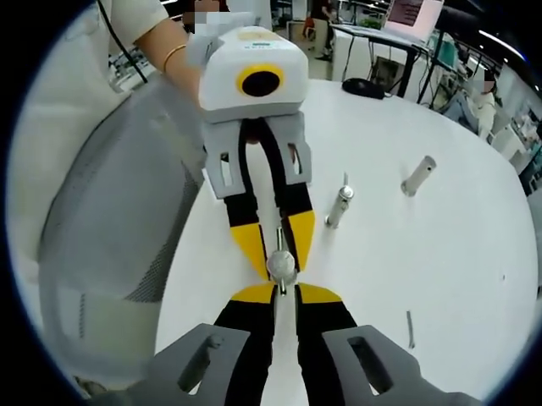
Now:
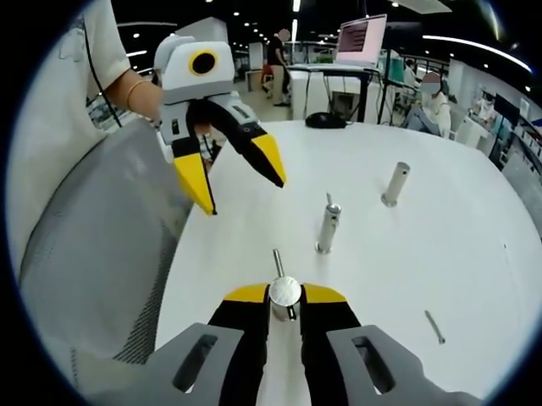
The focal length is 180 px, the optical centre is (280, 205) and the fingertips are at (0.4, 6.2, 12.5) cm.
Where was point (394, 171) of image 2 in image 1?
[420, 164]
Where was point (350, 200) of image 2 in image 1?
[368, 182]
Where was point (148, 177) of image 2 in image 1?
[175, 123]
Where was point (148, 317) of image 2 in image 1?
[163, 260]
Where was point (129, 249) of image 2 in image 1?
[151, 196]
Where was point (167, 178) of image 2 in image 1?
[193, 126]
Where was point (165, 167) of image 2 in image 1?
[194, 113]
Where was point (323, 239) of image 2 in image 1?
[332, 215]
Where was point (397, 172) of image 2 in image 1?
[422, 165]
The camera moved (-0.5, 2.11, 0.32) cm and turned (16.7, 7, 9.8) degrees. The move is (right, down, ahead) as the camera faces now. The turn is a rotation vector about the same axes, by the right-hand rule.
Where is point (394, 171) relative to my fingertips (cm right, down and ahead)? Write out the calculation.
In image 1: (420, 164)
Lens distortion: too large to triangulate
Estimated depth ≈ 20.1 cm
Right of the camera ≈ 15.2 cm
Down from the camera ≈ -4.5 cm
From the fingertips = (right, down, depth) - fingertips = (15.2, -4.5, 20.1) - (0.4, 6.2, 12.5) = (14.8, -10.7, 7.6) cm
Would closing now pinch that exact spot? no
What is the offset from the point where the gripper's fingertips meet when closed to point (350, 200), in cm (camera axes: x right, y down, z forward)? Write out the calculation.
In image 1: (368, 182)
Lens distortion: too large to triangulate
Estimated depth ≈ 23.8 cm
Right of the camera ≈ 9.8 cm
Down from the camera ≈ -0.7 cm
From the fingertips = (right, down, depth) - fingertips = (9.8, -0.7, 23.8) - (0.4, 6.2, 12.5) = (9.4, -6.9, 11.3) cm
Would closing now pinch that exact spot? no
